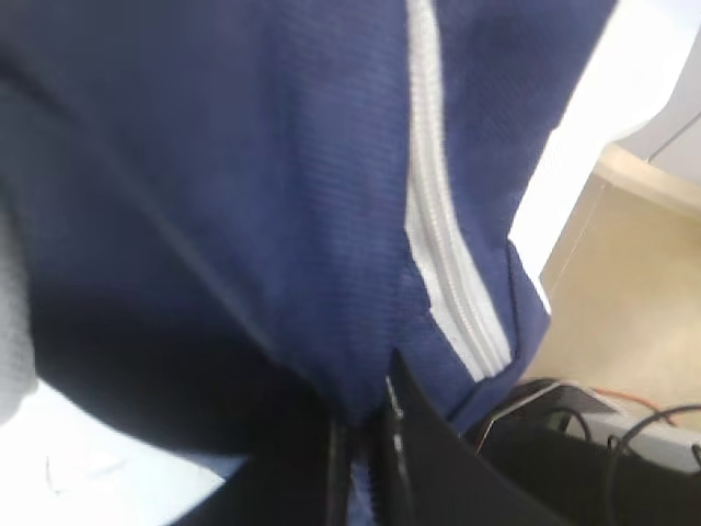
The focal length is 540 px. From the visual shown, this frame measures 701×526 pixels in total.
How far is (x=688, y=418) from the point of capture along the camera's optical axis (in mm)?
1001

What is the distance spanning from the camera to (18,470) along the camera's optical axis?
0.247 m

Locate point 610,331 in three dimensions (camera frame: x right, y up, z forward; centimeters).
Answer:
(51.4, -17.0, 107.3)

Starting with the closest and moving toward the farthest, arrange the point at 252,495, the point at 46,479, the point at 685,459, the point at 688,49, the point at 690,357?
the point at 252,495 → the point at 46,479 → the point at 688,49 → the point at 685,459 → the point at 690,357

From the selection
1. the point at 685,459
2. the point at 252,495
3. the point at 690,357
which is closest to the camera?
the point at 252,495

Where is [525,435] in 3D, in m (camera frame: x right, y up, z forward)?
(0.257, -0.280, 0.800)

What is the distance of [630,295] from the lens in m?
1.110

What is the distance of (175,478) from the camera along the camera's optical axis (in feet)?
0.829

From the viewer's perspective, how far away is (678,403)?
103.8 centimetres

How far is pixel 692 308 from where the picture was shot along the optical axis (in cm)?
111.5

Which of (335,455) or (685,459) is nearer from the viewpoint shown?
(335,455)

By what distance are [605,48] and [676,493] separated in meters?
0.433

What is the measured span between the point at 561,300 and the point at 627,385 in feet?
0.634

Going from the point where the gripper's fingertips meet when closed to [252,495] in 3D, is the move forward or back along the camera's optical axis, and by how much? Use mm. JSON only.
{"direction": "back", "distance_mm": 54}

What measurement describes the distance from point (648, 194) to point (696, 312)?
271mm

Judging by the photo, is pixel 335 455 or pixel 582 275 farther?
pixel 582 275

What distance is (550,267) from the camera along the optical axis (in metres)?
1.115

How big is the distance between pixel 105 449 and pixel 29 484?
0.114 ft

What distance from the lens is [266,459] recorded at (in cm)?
7.5

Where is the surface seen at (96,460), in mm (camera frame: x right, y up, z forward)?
(-117, -100, 252)

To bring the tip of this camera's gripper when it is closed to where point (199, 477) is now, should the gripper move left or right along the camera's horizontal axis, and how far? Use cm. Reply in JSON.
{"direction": "left", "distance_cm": 7.3}

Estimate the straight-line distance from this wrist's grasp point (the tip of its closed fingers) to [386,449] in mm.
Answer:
41

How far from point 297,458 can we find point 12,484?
0.778 feet

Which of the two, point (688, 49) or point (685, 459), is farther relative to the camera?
point (685, 459)

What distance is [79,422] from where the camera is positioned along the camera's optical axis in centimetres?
25.7

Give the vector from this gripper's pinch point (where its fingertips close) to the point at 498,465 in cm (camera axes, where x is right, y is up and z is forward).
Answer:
(22.2, -29.8, 70.4)

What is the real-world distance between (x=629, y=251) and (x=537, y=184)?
94.9 cm
